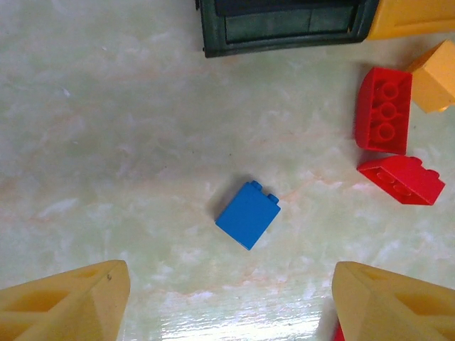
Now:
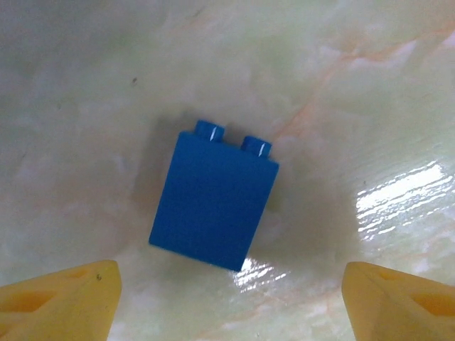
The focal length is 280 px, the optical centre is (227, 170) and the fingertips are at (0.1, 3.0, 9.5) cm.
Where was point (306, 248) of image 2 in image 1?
[277, 256]
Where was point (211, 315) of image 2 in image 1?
[219, 278]
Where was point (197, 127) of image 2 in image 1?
[252, 182]
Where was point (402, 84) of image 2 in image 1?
[334, 196]
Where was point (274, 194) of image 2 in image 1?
[271, 224]
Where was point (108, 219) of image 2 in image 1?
[191, 209]
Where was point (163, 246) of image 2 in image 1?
[221, 227]
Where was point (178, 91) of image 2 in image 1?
[246, 166]
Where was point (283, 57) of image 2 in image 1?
[292, 168]
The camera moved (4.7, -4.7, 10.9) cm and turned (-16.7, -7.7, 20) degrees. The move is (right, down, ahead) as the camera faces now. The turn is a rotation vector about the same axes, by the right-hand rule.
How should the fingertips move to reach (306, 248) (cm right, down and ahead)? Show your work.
In image 1: (277, 256)
Lens distortion: small
Corrected for the turn = (277, 256) rotated by (16.7, 7.7, -20) degrees = (327, 146)
Disparity in y = 146 - 248 = -102 px
Pixels from centre = 146 - 170 = -24 px
Depth = (focal length * move down - pixels from centre * move ahead) / disparity = (280 * (-4.7) - (-24) * 10.9) / (-102) = (-1316 - (-261.6)) / (-102) = -1054.4 / (-102) = 10.3 cm
Right of the camera = (x - centre x) * depth / focal length = (306 - 227) * 10.3 / 280 = 2.9 cm
Down from the camera = (y - centre y) * depth / focal length = (248 - 170) * 10.3 / 280 = 2.9 cm
Offset = (right, down, depth) - fingertips = (2.9, 2.9, 10.3) - (0.1, 3.0, 9.5) = (2.8, -0.1, 0.8) cm
Between the fingers? maybe
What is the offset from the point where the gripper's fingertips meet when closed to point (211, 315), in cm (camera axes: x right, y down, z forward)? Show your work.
In image 1: (219, 278)
Lens distortion: small
Corrected for the turn = (219, 278) rotated by (16.7, 7.7, -20) degrees = (277, 184)
Disparity in y = 184 - 315 = -131 px
Pixels from centre = 184 - 170 = 14 px
Depth = (focal length * move down - pixels from centre * move ahead) / disparity = (280 * (-4.7) - 14 * 10.9) / (-131) = (-1316 - 152.6) / (-131) = -1468.6 / (-131) = 11.2 cm
Right of the camera = (x - centre x) * depth / focal length = (211 - 227) * 11.2 / 280 = -0.6 cm
Down from the camera = (y - centre y) * depth / focal length = (315 - 170) * 11.2 / 280 = 5.8 cm
Offset = (right, down, depth) - fingertips = (-0.6, 5.8, 11.2) - (0.1, 3.0, 9.5) = (-0.7, 2.8, 1.7) cm
Between the fingers? no
